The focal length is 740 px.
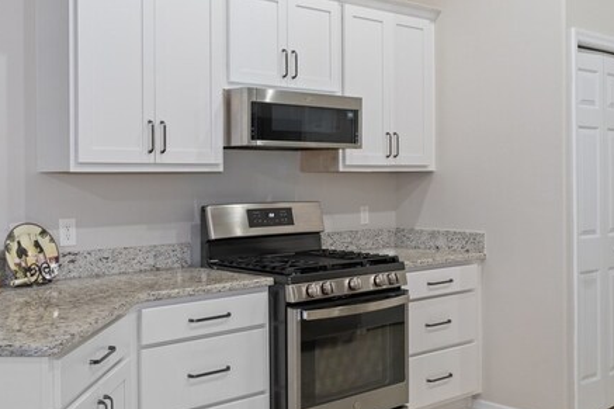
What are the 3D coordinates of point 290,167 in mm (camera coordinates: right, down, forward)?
(-92, -197, 4006)

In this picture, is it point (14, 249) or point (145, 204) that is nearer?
point (14, 249)

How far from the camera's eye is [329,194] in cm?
423

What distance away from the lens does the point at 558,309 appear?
3800mm

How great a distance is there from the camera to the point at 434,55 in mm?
4345

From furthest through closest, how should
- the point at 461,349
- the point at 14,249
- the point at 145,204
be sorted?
the point at 461,349
the point at 145,204
the point at 14,249

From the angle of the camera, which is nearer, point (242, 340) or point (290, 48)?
point (242, 340)

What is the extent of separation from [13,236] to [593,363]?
9.88 feet

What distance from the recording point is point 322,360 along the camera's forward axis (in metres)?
3.12

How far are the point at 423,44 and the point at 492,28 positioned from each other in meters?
0.39

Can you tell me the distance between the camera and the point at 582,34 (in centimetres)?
389

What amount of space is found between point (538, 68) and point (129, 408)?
8.59ft

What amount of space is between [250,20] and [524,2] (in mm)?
1489

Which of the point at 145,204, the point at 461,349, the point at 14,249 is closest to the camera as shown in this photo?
the point at 14,249

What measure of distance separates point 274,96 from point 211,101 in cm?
29

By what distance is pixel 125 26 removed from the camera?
2.98 meters

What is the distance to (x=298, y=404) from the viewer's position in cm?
301

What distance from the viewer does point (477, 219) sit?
415 cm

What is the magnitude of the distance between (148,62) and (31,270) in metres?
0.97

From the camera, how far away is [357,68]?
12.8 feet

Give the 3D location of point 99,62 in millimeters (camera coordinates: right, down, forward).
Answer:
(-826, -564, 2907)

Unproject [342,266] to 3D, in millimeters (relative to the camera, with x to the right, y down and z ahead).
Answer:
(152, 270, 3259)

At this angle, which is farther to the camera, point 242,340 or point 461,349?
point 461,349
